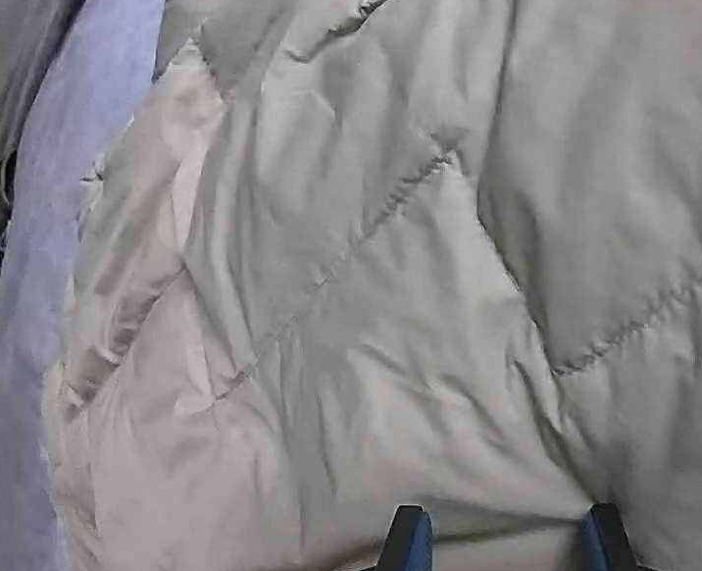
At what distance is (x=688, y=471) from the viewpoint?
0.09m

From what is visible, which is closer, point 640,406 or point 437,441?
point 640,406

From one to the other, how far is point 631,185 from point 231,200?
5.03 inches

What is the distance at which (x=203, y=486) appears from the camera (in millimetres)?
179

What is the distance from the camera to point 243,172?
0.609 ft

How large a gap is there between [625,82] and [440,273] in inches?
2.16

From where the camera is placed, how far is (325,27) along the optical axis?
0.17 metres

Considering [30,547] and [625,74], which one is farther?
[30,547]

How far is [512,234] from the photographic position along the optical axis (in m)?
0.12

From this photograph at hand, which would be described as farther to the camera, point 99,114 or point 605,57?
point 99,114

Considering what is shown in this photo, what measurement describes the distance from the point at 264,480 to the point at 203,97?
151 mm

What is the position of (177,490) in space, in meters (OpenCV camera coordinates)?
(-0.061, 0.065, 0.187)

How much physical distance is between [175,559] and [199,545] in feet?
0.05

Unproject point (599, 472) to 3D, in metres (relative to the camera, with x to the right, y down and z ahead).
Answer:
(0.046, 0.035, 0.101)

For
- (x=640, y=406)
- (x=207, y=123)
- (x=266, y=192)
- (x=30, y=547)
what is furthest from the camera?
(x=30, y=547)

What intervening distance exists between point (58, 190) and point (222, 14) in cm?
46.5

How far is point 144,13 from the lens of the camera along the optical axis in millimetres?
483

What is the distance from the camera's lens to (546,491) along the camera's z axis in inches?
4.24

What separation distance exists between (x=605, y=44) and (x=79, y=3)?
795 mm

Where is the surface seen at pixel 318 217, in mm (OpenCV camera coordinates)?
(-9, -18, 158)

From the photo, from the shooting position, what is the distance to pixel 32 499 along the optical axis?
0.68 meters

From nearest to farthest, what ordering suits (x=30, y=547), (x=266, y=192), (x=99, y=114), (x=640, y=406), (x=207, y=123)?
(x=640, y=406) → (x=266, y=192) → (x=207, y=123) → (x=99, y=114) → (x=30, y=547)

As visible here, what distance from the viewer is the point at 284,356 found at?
166 mm
